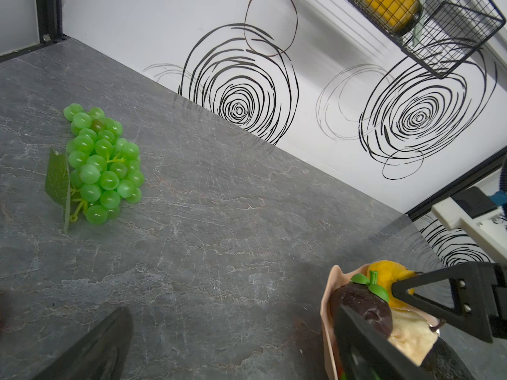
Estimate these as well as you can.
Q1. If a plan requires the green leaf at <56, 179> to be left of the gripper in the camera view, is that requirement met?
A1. Yes.

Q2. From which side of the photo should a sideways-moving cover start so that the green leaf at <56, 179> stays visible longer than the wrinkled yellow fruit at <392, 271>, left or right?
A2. Right.

